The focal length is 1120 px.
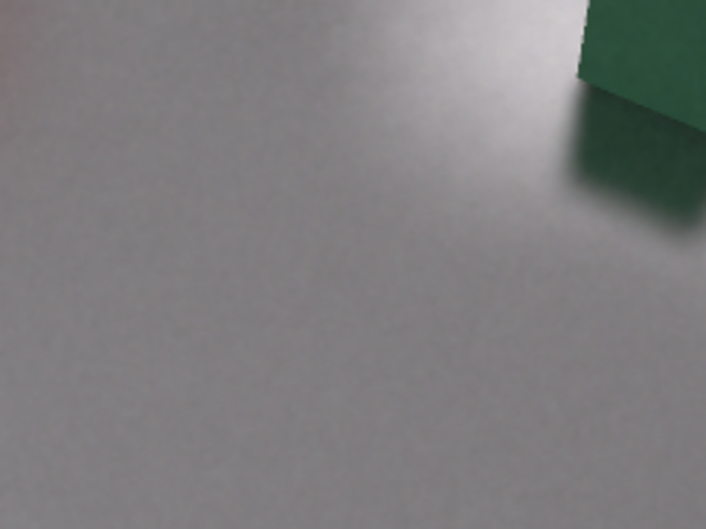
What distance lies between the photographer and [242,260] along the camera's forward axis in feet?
0.621

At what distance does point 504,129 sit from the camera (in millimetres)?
203

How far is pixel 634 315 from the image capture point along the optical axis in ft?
0.590

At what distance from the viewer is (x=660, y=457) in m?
0.166

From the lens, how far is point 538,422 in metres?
0.170

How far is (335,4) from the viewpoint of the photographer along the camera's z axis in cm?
22.4

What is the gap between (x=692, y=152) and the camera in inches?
7.78

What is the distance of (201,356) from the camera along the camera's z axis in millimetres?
179
